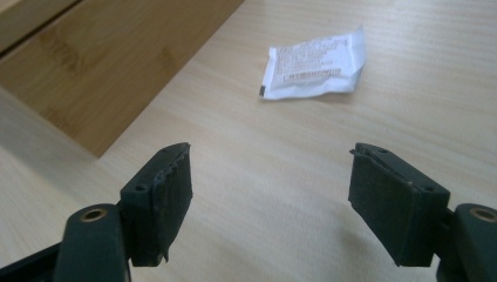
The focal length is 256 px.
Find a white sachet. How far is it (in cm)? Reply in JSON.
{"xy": [314, 65], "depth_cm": 16.2}
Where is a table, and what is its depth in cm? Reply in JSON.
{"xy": [246, 153], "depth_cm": 15.1}
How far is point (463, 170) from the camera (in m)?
0.123
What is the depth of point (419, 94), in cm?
15.1
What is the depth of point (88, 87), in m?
0.147
